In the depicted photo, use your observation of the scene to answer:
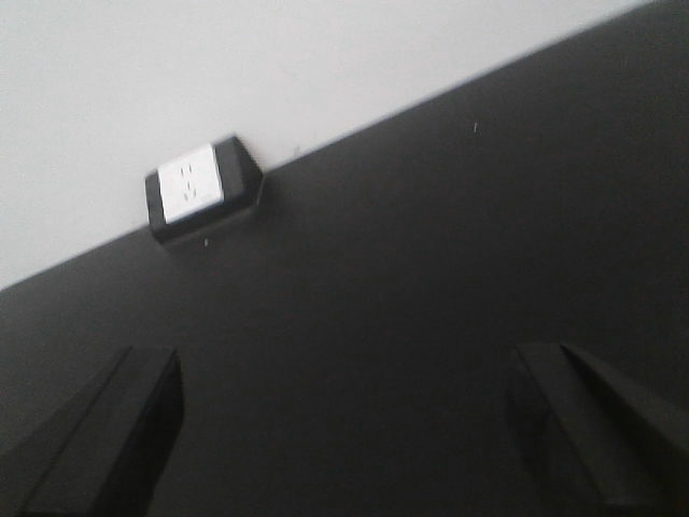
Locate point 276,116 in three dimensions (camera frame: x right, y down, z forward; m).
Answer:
(-0.088, -0.164, 0.689)

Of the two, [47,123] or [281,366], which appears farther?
[47,123]

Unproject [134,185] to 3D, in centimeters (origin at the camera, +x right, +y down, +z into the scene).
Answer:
(-29.4, -8.0, 74.6)

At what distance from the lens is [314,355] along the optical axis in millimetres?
409

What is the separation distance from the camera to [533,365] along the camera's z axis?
0.103 meters

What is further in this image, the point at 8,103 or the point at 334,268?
the point at 8,103

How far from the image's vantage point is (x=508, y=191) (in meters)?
0.454

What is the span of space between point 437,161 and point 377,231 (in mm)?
108

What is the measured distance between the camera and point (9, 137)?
698mm

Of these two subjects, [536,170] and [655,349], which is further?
[536,170]

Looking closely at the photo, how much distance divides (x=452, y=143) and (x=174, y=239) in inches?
14.66

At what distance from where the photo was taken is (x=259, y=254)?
0.567 metres

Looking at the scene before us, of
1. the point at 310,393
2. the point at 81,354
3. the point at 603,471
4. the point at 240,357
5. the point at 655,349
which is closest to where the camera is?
the point at 603,471

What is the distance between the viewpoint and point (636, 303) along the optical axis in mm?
318

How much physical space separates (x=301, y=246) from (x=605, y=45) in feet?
1.267

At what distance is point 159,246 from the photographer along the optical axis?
701 millimetres

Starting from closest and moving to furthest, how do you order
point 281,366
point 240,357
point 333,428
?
point 333,428, point 281,366, point 240,357

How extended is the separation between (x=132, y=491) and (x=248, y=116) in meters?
0.641

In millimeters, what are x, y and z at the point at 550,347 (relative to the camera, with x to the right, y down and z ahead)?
(42, 21, 109)

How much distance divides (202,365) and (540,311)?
0.936ft

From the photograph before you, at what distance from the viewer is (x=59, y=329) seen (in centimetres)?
65.0

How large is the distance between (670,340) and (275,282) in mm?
329

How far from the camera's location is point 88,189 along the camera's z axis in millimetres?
746
